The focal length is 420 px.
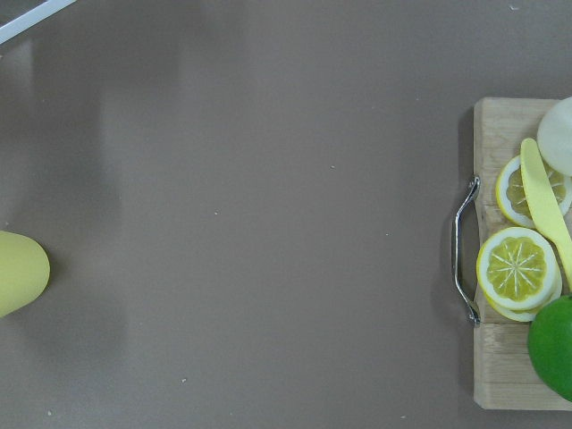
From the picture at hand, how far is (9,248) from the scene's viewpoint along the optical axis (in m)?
0.288

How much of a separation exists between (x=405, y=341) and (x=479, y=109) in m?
0.193

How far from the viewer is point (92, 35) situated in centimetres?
34.4

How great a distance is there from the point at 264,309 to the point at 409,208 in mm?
142

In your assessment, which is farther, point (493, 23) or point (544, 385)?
point (493, 23)

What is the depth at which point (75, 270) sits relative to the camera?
1.094ft

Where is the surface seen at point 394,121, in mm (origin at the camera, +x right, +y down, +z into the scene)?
(88, -78, 340)

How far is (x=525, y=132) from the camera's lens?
1.058 feet

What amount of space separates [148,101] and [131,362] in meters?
0.211

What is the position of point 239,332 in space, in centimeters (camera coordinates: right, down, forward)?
(-3.8, 9.2, 33.1)

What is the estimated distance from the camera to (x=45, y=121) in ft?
1.115

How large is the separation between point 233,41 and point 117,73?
0.325 feet

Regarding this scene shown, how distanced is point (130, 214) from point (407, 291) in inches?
9.14

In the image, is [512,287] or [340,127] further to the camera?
[340,127]

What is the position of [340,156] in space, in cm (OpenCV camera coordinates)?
(4.4, -4.9, 33.8)

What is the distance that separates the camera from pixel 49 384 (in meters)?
0.329

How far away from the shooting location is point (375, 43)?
343 mm

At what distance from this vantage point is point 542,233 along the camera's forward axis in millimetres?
310

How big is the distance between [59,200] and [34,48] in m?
0.129

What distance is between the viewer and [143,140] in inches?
13.35

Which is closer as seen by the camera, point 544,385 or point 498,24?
point 544,385
